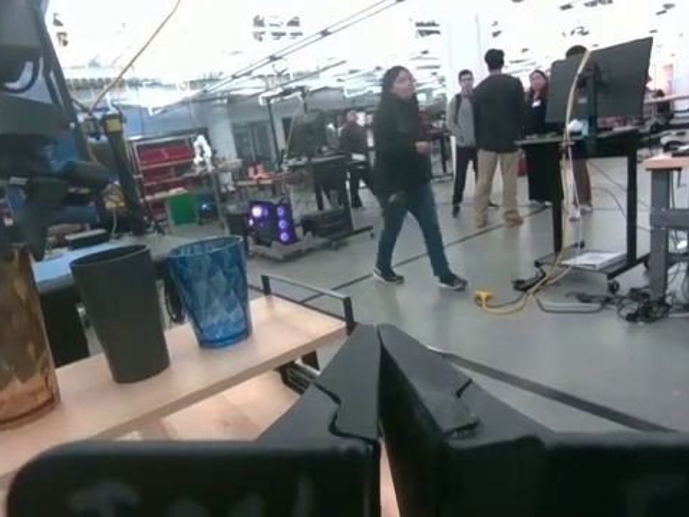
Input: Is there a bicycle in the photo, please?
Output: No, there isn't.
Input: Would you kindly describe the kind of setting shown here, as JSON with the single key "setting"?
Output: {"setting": "indoor workshop or robotics lab"}
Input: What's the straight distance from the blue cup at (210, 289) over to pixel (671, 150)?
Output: about 2.89 metres
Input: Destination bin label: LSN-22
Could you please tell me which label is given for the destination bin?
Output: LSN-22
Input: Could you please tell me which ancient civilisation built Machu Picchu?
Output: Machu Picchu was built by the Inca civilisation.
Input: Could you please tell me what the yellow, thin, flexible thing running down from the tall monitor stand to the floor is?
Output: It is a yellow cable.
